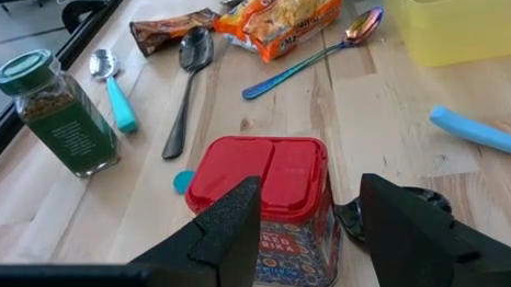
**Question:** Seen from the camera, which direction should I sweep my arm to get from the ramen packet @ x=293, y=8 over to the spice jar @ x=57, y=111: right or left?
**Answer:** Left.

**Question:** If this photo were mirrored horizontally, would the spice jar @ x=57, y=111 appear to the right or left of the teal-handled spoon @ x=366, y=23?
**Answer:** Right.

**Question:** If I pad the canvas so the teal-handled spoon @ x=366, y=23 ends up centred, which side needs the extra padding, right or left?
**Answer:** Right.

